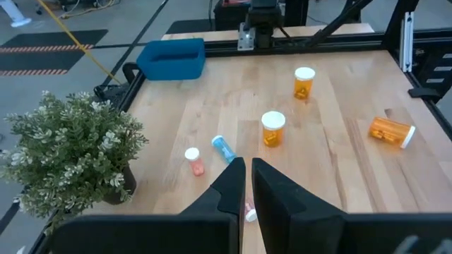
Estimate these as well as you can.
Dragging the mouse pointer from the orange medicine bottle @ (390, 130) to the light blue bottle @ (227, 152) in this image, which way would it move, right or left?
left
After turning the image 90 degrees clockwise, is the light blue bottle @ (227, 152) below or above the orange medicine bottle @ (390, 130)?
above
